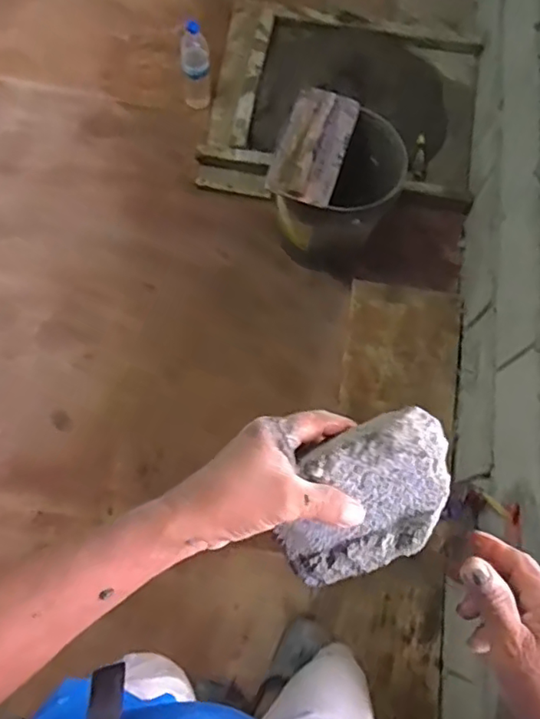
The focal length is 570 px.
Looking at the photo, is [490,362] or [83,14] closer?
[490,362]

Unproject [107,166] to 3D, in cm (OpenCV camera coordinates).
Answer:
(-45.6, -54.2, 159.5)

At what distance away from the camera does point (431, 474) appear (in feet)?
1.33

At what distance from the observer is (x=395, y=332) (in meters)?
1.54

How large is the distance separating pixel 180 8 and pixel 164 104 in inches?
16.97

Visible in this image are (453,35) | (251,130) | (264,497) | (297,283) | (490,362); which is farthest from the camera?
(453,35)

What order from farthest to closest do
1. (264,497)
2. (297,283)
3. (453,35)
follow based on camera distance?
(453,35) > (297,283) > (264,497)

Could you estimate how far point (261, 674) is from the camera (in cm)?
119.8

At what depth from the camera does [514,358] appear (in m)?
1.20

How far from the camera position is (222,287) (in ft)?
4.78

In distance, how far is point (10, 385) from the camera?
1.37 metres

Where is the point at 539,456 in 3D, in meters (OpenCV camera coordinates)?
(0.482, 0.173, 1.015)

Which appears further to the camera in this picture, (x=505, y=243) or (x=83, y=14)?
(x=83, y=14)

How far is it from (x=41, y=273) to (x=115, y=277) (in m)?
0.32

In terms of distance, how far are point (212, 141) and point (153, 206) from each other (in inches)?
9.96

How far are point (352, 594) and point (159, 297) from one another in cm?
82.8

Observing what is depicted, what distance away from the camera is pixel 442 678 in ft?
4.06

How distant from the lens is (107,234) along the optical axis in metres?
1.61

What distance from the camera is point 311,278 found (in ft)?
4.97

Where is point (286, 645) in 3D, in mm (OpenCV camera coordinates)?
(34, 588, 1169)

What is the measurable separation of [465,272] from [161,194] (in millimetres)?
884

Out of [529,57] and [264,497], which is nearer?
[264,497]

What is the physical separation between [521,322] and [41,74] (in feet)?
4.80
